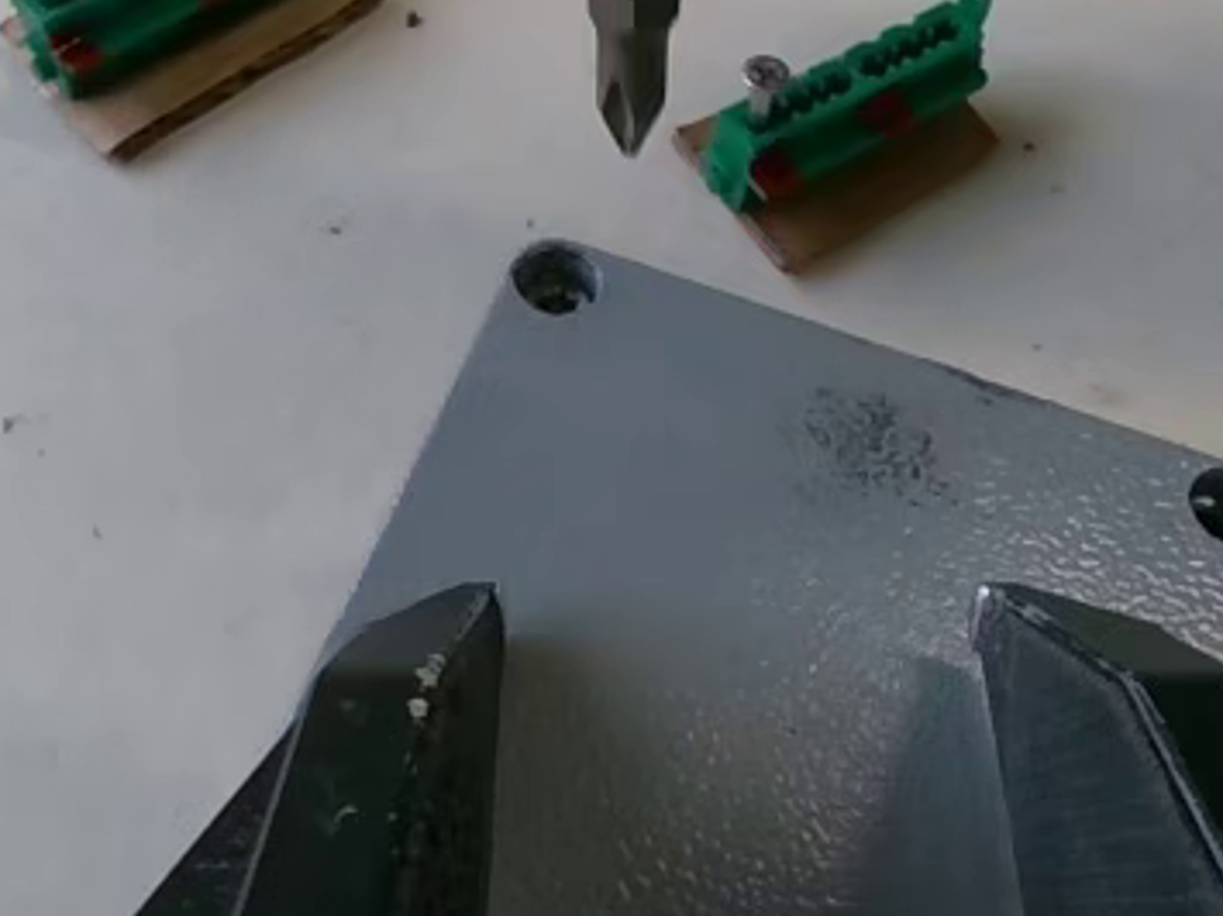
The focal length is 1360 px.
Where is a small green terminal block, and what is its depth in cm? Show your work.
Pixel: (797, 129)
Endpoints: (705, 178), (984, 36)
Span in pixels = √((984 − 705)² + (178 − 36)²) = 313 px
Actual span ≈ 4.6 cm
Depth = focal length × actual span / span in pixels = 1360 × 4.6 / 313 = 20.0 cm
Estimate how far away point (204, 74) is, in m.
0.20
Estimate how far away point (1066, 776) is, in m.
0.08
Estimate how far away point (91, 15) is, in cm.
18.5
